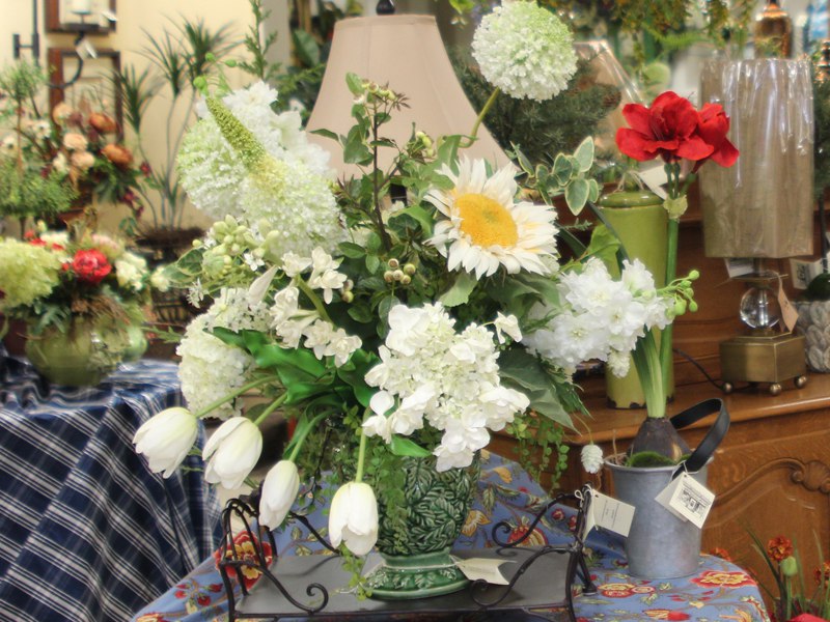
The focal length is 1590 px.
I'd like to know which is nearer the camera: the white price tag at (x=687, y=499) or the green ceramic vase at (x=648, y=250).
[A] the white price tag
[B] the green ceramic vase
A
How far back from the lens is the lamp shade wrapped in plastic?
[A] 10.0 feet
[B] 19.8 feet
A
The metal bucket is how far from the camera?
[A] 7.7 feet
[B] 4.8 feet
A
